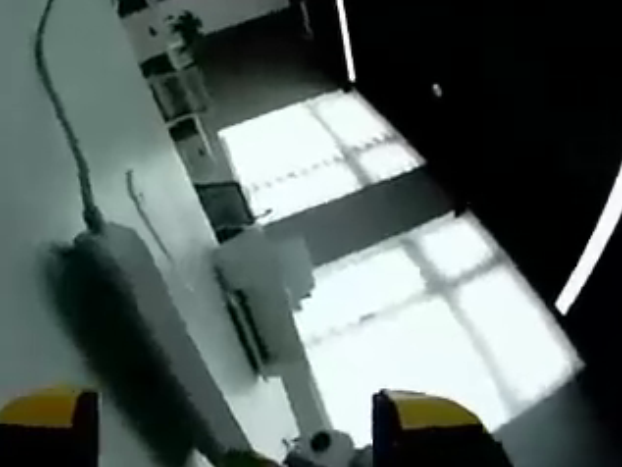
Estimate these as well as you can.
Question: Tell me: the spot at (x=297, y=405) or the spot at (x=446, y=214), which is nearer the camera?
Answer: spot at (x=297, y=405)

Question: The spot at (x=542, y=297) — depth? I need it in feet. Leave out the unit.
Answer: 9.3

Question: For my depth test, please say which of the spot at (x=318, y=416) and the spot at (x=393, y=261) is the farther object.
Answer: spot at (x=393, y=261)

Question: What's the distance from my viewpoint to the spot at (x=179, y=283)? I need it in feet. Leave out the unit.
Answer: 1.8

